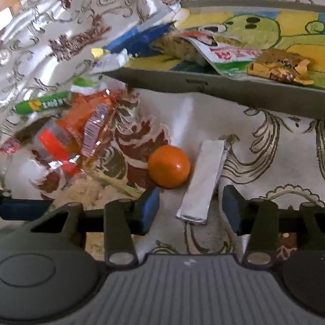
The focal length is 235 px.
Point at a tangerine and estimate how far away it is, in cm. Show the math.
Location: (170, 165)
Opposite edges: (154, 151), (184, 183)
Apparent size = sqrt((184 - 154)^2 + (183 - 151)^2) = 44 px
True size ≈ 3.4 cm
Depth = focal length * true size / apparent size = 235 * 3.4 / 44 = 18.2 cm
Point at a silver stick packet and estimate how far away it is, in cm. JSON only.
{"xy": [204, 183], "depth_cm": 17.6}
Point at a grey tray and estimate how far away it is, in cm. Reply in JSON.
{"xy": [283, 104], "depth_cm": 18.9}
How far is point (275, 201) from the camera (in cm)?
15.8
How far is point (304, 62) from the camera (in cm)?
22.1
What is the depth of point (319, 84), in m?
0.218
